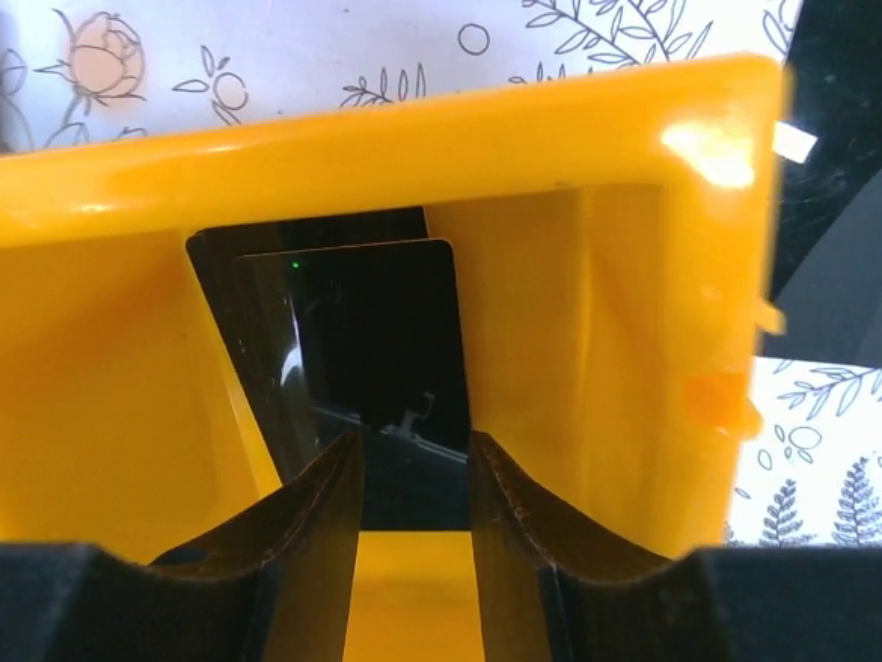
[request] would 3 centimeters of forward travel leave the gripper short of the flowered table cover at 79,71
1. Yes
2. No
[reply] 1. Yes
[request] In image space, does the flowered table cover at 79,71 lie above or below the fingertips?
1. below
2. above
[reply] 2. above
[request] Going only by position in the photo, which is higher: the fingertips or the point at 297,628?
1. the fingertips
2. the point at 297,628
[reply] 1. the fingertips
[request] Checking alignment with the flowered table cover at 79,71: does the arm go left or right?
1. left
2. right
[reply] 1. left
